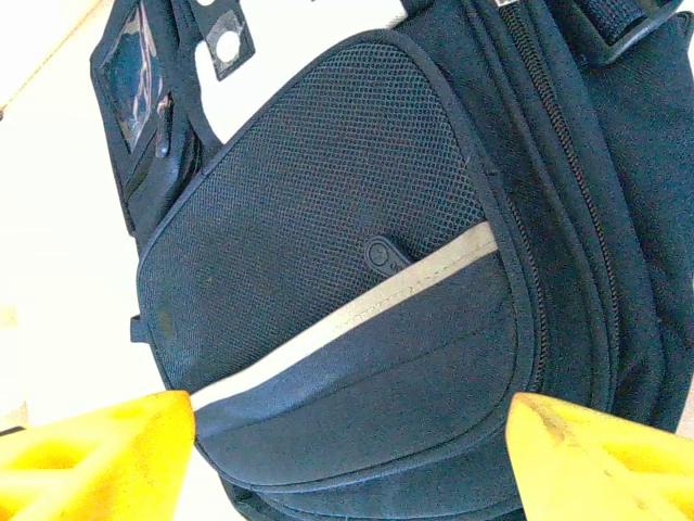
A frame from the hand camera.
- the surface at (206, 152) distance from viewpoint: 0.22m
- the student bag located at (347, 250) distance from viewpoint: 0.16m
- the surface at (685, 136) distance from viewpoint: 0.14m
